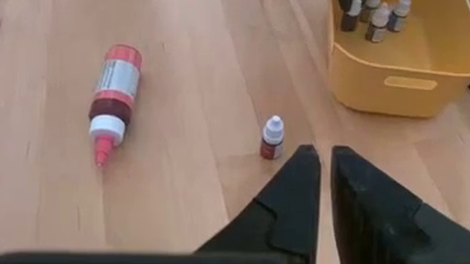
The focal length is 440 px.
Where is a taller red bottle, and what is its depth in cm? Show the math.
Pixel: (113, 105)
Endpoints: (94, 100), (131, 111)
Size in the image = √((131 - 94)² + (111 - 100)²) = 39 px
Actual size ≈ 3.2 cm
Depth = focal length × actual size / size in the image = 440 × 3.2 / 39 = 36.1 cm
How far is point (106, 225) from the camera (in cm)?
33.1
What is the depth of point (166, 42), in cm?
47.1
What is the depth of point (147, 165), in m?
0.37
